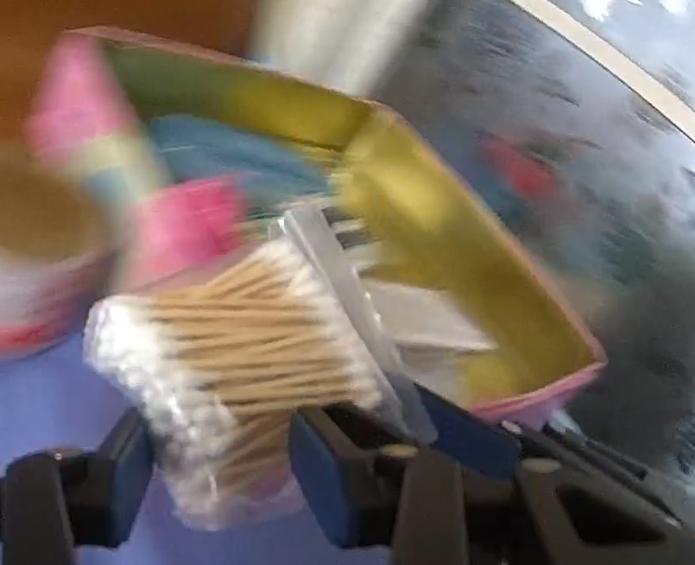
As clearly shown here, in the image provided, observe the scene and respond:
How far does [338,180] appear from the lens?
0.586m

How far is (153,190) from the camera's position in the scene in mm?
265

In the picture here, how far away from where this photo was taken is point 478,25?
24.86 inches

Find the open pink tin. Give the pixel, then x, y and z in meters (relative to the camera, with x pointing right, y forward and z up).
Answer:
(463, 217), at (0.095, 0.515, 0.052)

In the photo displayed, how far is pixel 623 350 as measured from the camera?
0.590 meters

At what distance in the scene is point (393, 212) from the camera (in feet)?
1.835

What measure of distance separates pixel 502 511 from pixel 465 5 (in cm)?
64.6

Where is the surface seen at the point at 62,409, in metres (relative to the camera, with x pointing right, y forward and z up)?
(-0.111, 0.233, -0.052)

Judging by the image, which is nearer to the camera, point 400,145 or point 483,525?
point 483,525

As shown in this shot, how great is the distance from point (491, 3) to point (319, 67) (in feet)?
0.713

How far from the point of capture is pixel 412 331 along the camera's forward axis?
13.70 inches

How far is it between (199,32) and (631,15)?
412 millimetres

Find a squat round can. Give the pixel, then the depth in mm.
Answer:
(1, 260), 211 mm

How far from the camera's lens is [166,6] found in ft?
1.645

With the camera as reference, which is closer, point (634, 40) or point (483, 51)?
point (634, 40)

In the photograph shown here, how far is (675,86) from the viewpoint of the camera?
0.523 m

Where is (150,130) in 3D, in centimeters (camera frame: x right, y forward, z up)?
(-12.7, 39.8, 10.0)

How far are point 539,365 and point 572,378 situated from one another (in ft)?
0.269

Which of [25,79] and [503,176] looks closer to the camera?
[25,79]
